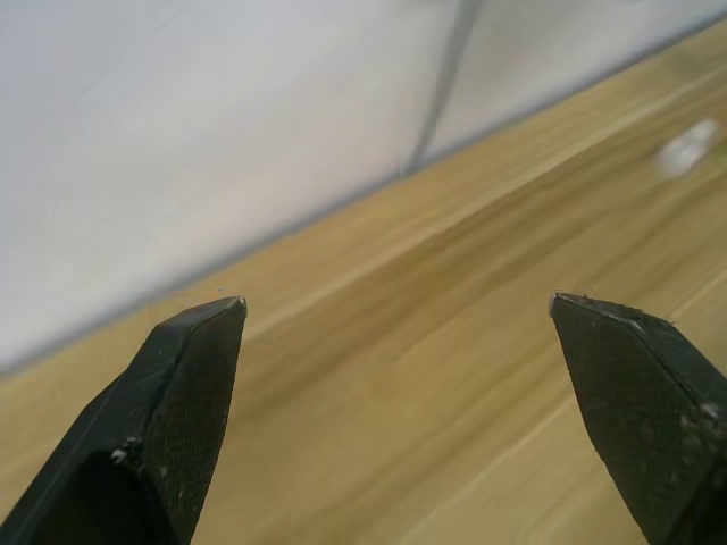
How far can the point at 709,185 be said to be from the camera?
14.16 inches

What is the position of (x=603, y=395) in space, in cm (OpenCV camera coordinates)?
(4.5, 2.4, 8.2)

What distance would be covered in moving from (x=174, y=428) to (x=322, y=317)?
0.207 metres

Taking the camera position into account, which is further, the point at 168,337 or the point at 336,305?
the point at 336,305

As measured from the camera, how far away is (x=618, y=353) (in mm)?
77

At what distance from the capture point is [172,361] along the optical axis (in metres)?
0.068

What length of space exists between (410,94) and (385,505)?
27.5 cm

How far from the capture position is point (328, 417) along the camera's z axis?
0.242 metres

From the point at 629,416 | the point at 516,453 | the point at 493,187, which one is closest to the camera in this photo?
the point at 629,416

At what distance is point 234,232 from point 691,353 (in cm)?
29.2

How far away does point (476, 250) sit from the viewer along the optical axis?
1.010 ft

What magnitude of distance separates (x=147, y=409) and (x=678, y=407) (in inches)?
2.93

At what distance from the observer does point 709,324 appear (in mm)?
296

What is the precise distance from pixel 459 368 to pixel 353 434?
2.88 inches

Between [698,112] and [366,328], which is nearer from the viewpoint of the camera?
[366,328]

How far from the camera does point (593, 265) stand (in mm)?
310

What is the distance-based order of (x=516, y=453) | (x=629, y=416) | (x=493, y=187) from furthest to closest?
1. (x=493, y=187)
2. (x=516, y=453)
3. (x=629, y=416)

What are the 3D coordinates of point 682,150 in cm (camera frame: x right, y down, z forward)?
(27.4, -10.0, 37.8)

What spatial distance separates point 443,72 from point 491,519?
299 millimetres

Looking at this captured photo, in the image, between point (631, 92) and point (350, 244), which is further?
point (631, 92)

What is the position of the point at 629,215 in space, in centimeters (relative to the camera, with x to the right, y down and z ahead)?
(20.4, -4.0, 33.6)

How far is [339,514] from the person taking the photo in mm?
220

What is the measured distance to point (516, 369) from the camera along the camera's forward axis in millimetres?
268
